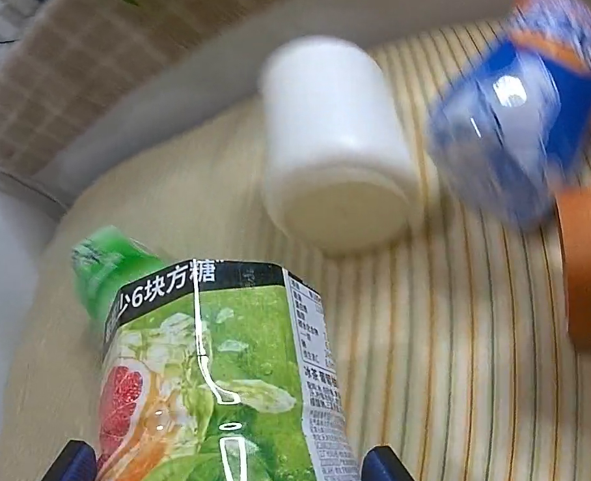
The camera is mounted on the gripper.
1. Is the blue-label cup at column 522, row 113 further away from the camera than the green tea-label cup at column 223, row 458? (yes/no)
Yes
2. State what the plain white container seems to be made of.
It seems to be made of plastic.
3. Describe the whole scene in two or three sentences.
A bottle with a green cap and a green fruit-themed label is in the foreground, between two dark gripper tips. Behind it, a plain white container and a clear bottle with a blue label lie on a striped beige surface, with part of an orange object at the right edge. A brown checked pattern is visible at the upper left.
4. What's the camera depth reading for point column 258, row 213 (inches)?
10.3 inches
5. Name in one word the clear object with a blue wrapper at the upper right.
Bottle
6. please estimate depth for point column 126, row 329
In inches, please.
4.1 inches
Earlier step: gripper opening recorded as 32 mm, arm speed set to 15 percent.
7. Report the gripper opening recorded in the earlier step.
32 mm
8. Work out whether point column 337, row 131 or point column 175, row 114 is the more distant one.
Point column 175, row 114
